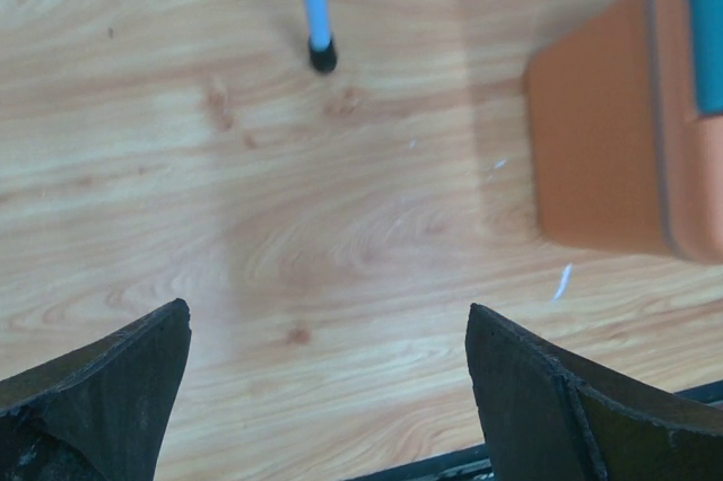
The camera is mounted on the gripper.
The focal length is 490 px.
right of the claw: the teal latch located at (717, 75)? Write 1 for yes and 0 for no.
1
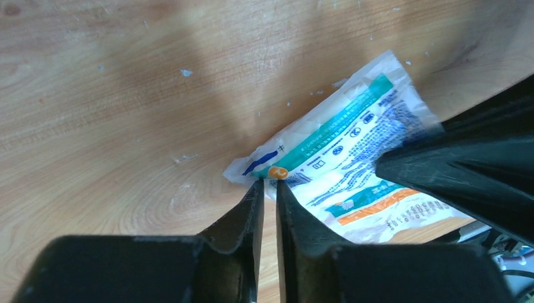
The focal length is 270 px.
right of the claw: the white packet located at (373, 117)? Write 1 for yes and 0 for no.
1
